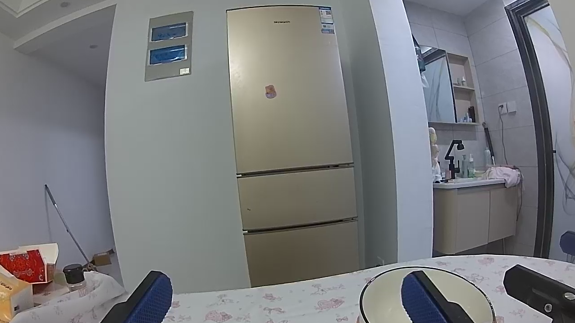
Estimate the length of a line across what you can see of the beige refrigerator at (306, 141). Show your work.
True size ≈ 51.2 cm
Opposite edges: (235, 148), (349, 137)
Size in the image = √((349 − 235)² + (148 − 137)²) = 115 px
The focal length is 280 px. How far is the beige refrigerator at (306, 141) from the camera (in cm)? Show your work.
Depth = focal length × true size ÷ size in the image = 280 × 51.2 ÷ 115 = 124.7 cm
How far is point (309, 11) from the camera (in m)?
1.158
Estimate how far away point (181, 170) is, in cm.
163.3
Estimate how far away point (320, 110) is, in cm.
119.7
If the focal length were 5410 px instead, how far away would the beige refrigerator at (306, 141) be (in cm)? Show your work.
Depth = focal length × true size ÷ size in the image = 5410 × 51.2 ÷ 115 = 2408.6 cm
